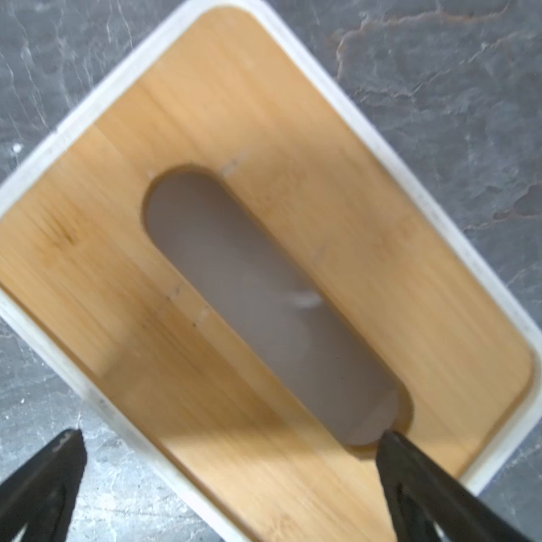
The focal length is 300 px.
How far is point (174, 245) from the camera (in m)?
0.156
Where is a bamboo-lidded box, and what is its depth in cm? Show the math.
Pixel: (220, 256)
Edges: (128, 441), (410, 171)
Apparent size = √((410 - 128)² + (441 - 171)²) = 390 px
True size ≈ 20.0 cm
Distance = focal length × true size / apparent size = 300 × 20.0 / 390 = 15.4 cm
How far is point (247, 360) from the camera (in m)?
0.160
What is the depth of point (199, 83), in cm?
15.4
